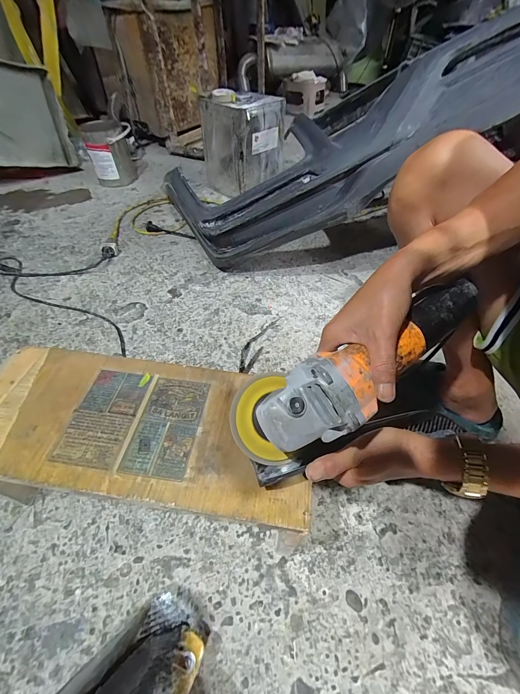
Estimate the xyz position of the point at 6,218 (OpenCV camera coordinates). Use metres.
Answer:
(-0.977, -0.495, 1.153)

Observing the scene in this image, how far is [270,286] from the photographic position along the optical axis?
84.8cm

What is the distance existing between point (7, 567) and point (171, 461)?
330mm

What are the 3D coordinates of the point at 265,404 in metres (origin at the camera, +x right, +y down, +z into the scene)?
(0.005, 0.052, 0.270)

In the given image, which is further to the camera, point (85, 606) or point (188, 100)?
point (188, 100)

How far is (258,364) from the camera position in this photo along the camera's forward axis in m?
0.666

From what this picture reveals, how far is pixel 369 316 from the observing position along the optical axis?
0.901 feet

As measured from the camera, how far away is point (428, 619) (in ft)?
1.310

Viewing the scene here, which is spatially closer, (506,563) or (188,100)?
(506,563)

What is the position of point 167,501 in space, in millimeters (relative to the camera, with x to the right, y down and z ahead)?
(-95, 159, 308)

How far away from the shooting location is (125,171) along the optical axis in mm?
1339

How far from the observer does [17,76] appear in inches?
46.35

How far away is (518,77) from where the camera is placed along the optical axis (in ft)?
1.775

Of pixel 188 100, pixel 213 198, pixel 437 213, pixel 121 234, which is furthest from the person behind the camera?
pixel 188 100

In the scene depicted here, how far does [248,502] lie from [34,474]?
234 mm

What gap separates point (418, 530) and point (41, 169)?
188.3 centimetres

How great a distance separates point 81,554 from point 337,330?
48.4 centimetres

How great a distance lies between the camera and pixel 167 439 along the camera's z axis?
1.157 ft

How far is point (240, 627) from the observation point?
38.9 centimetres

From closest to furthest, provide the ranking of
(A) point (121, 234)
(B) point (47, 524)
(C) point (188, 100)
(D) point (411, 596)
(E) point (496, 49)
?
(D) point (411, 596) < (B) point (47, 524) < (E) point (496, 49) < (A) point (121, 234) < (C) point (188, 100)

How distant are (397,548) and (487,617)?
0.126m

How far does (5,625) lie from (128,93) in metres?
1.967

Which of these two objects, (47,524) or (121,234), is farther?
(121,234)
